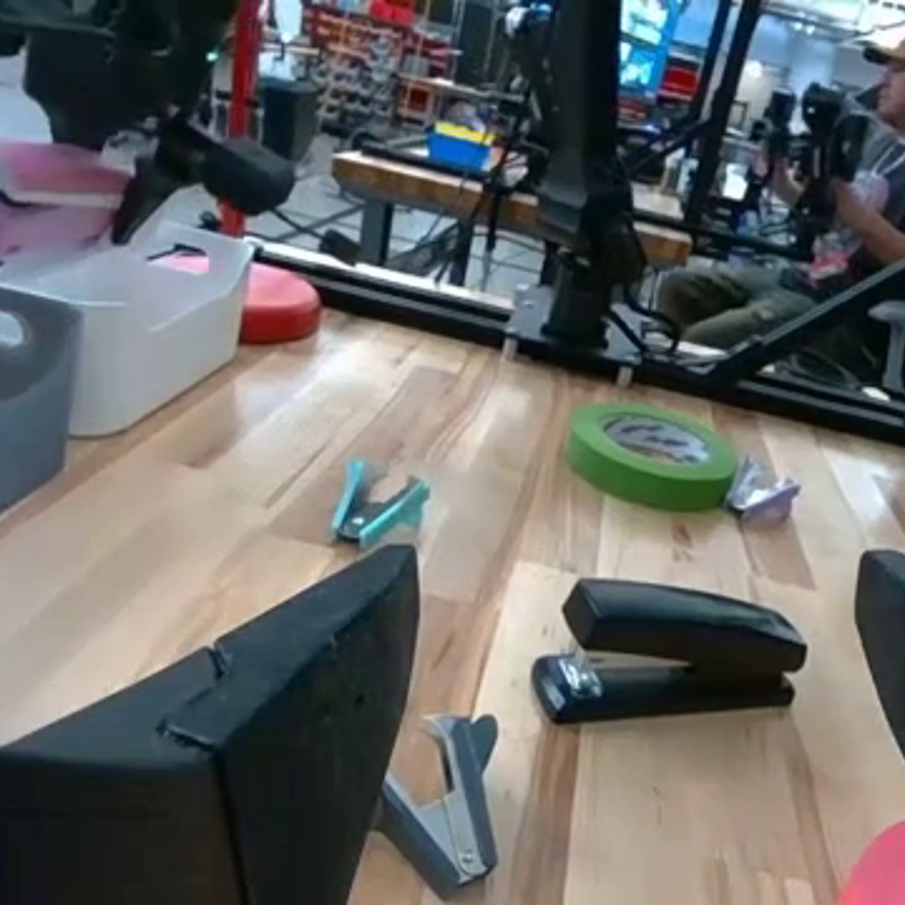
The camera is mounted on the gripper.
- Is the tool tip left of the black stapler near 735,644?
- Yes.
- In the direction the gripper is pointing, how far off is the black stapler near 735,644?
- 8.3 inches.
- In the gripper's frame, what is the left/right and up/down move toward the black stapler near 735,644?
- Right by 2.3 inches / down by 5.6 inches.
